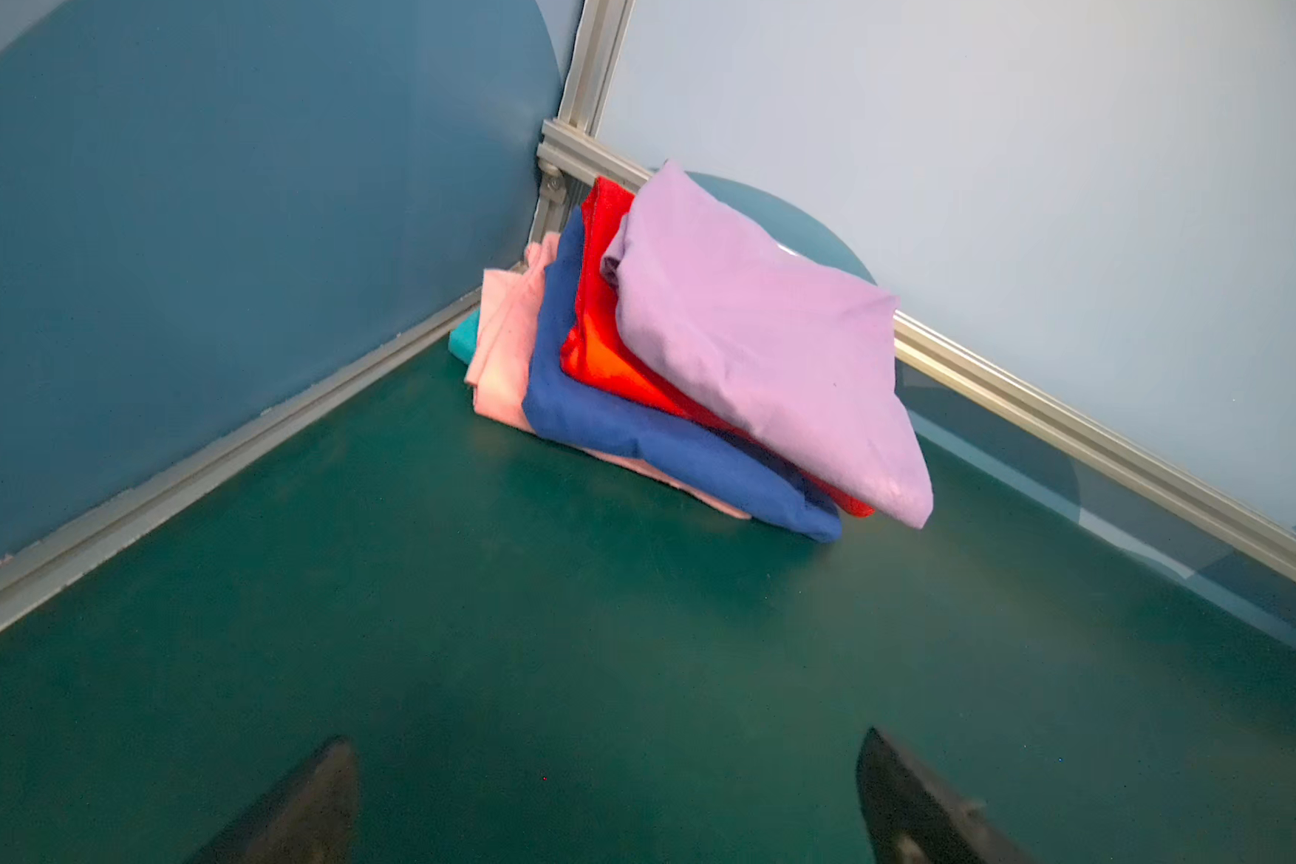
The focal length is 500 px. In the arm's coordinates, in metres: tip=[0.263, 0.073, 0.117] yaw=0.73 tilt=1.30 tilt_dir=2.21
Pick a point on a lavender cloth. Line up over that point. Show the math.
Lavender cloth: at (768, 332)
Where the gripper would land: (495, 862)
Gap right in the image ≈ 0.105 m
Gap up in the image ≈ 0.220 m
Image right, in the arm's axes = (cos(yaw), sin(yaw)) = (cos(0.73), sin(0.73)) = (0.745, 0.667)
Image up, in the arm's axes = (-sin(yaw), cos(yaw)) = (-0.667, 0.745)
Move = gap right × image right + gap up × image up = 0.105 × (0.745, 0.667) + 0.220 × (-0.667, 0.745) = (-0.069, 0.234) m
Goal = tip + move = (0.263, 0.073) + (-0.069, 0.234) = (0.194, 0.307) m
Length of the move = √((-0.069)² + 0.234²) = 0.244 m
Lined up already (within 0.02 m)? 0.244 ≥ 0.02, so no
